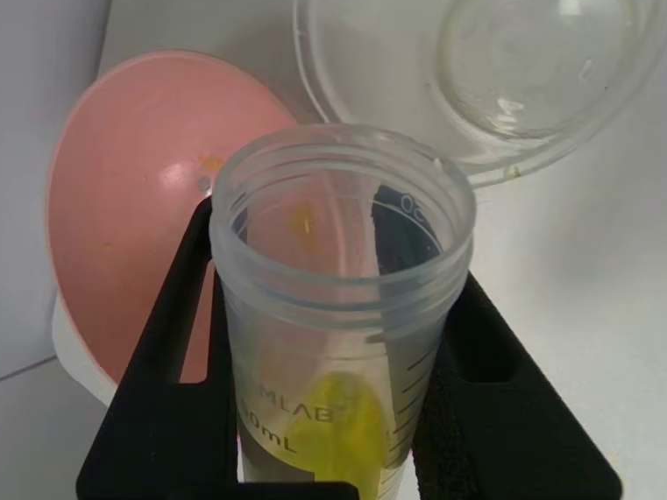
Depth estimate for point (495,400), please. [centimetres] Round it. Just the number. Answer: 8
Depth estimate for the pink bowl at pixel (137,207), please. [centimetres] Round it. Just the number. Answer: 27
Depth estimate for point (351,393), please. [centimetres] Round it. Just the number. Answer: 9
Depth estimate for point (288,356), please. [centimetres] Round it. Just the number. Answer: 8
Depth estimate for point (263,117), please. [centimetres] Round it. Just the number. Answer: 23
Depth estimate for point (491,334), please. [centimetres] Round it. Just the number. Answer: 9
